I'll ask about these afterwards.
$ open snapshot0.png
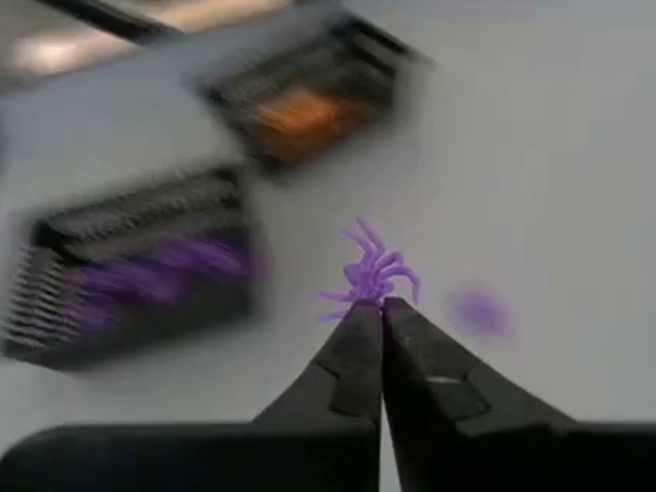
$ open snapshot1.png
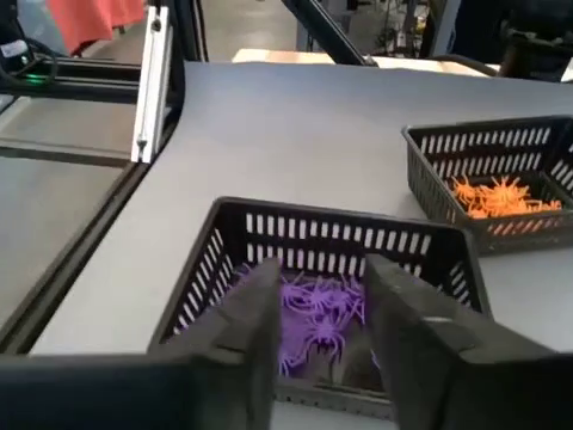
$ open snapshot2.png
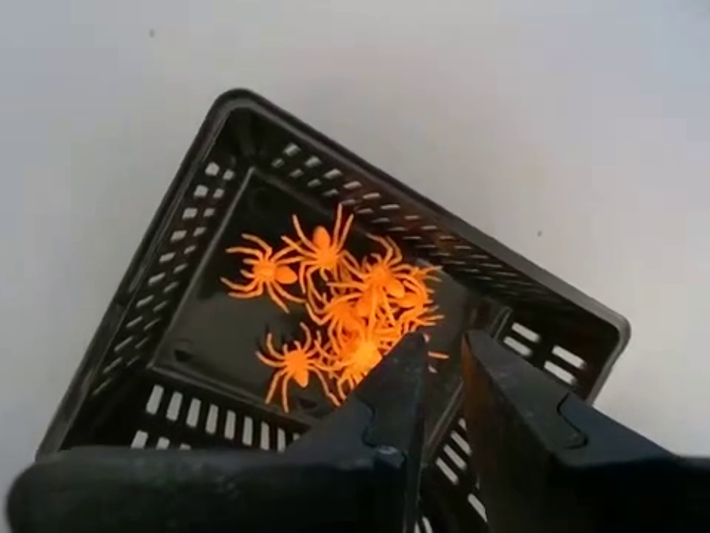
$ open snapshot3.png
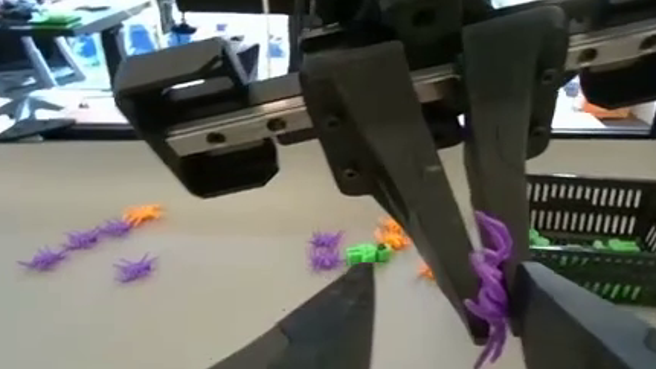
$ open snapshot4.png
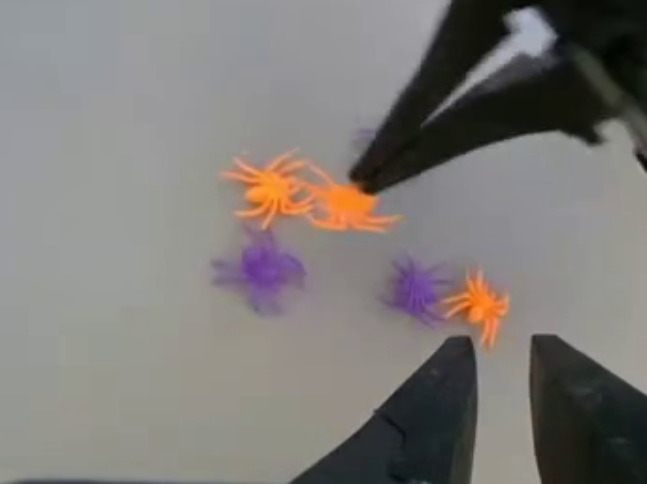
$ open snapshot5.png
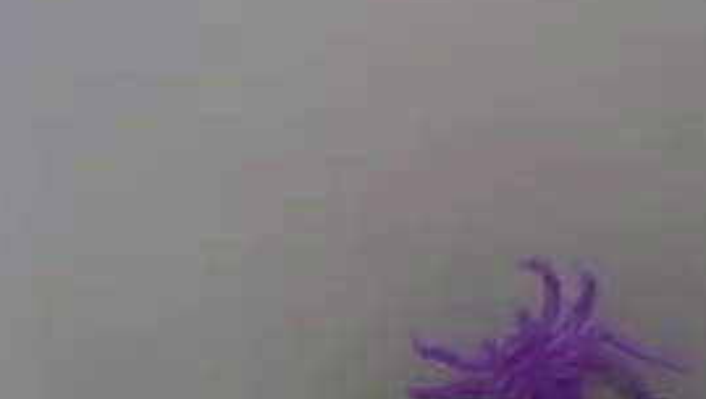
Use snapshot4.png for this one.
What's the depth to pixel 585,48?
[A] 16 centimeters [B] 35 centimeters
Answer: A
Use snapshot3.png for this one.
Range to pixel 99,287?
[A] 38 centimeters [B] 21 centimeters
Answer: A
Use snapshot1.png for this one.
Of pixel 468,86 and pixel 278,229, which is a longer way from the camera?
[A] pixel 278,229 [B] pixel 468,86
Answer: B
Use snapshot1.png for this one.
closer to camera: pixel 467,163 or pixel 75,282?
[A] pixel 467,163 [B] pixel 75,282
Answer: B
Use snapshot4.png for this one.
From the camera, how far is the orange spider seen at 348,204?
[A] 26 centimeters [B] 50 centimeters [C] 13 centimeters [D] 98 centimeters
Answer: A
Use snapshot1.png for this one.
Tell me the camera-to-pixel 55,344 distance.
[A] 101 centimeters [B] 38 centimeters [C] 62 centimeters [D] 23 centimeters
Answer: D
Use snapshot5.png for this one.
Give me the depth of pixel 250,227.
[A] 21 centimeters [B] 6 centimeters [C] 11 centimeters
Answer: C
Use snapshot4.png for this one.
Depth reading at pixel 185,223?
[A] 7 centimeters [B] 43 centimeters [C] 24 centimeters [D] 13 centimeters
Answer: C
